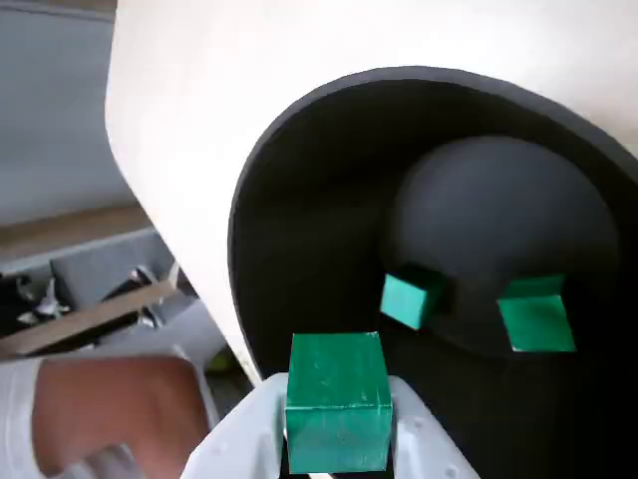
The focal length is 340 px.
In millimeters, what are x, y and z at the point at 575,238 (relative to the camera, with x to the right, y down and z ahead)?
(119, -10, 145)

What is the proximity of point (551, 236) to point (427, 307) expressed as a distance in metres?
0.063

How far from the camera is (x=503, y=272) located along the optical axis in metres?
0.167

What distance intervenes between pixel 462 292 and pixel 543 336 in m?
0.050

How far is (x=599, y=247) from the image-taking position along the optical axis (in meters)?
0.141

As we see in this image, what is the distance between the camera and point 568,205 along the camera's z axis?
0.143m

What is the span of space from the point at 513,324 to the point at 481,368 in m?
0.044

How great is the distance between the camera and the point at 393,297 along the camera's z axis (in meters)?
0.187

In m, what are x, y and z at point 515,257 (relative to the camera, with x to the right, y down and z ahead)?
(0.105, -0.002, 0.162)

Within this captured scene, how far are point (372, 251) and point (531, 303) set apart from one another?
3.34 inches

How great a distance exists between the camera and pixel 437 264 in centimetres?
18.8

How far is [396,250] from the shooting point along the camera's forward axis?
0.200 m

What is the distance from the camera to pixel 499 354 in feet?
0.577

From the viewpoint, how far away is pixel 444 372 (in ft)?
0.591

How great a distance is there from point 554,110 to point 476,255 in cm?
12.3

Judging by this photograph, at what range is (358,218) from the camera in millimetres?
191

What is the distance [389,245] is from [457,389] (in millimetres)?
82

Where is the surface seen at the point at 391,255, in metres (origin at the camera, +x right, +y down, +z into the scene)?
(0.059, -0.004, 0.202)
